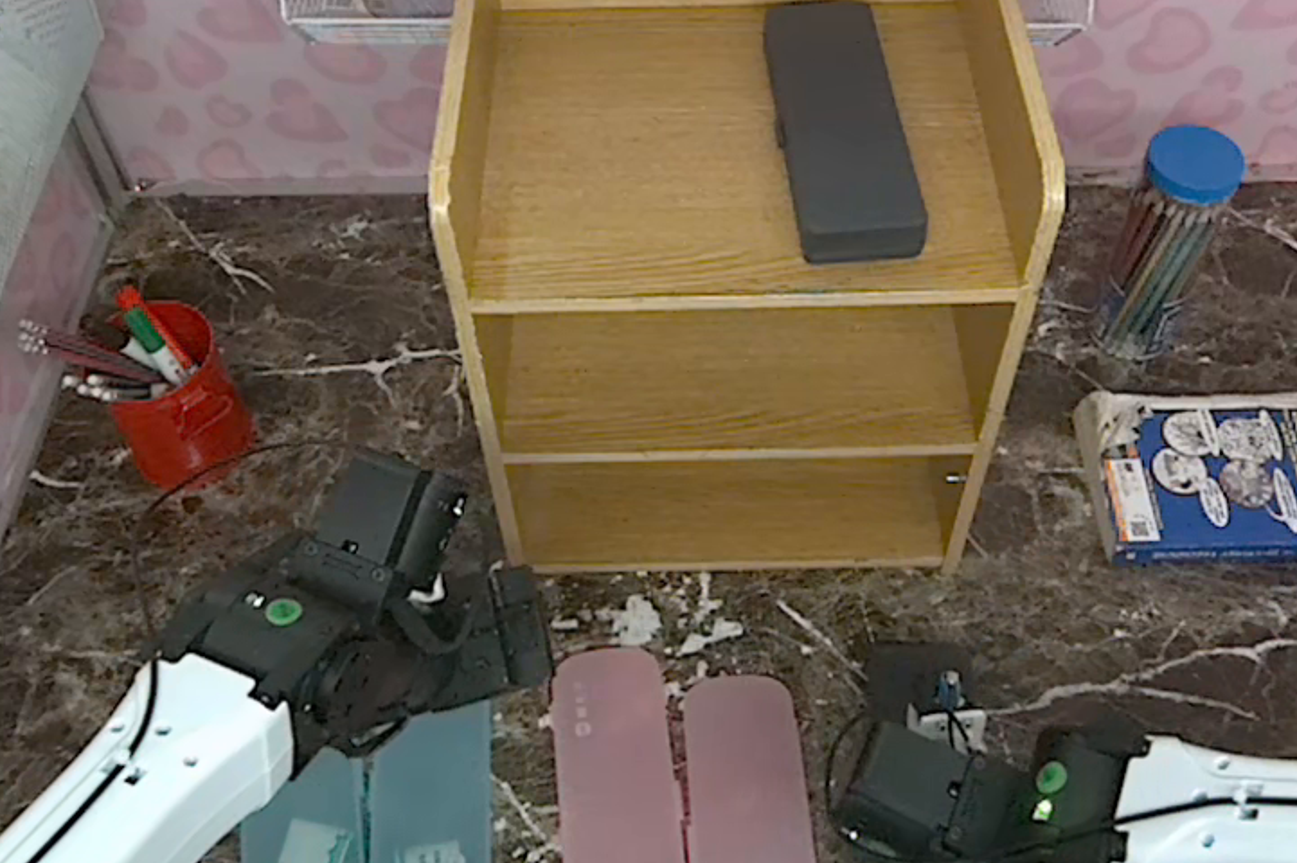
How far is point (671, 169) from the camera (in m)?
0.80
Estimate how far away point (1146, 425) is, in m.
1.03
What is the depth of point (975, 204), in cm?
77.9
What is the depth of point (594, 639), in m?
0.95
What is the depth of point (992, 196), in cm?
77.9
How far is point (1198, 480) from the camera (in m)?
1.00
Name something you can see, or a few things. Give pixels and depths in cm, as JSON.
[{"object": "blue white box", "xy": [1171, 475], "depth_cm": 100.1}, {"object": "blue-lid pencil tube", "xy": [1195, 171], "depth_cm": 96.4}, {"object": "wooden three-tier shelf", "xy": [673, 387], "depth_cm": 88.6}]
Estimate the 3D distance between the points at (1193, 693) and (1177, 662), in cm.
2.3
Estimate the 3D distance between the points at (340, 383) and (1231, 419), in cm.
70.4
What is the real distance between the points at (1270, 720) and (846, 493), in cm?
32.2
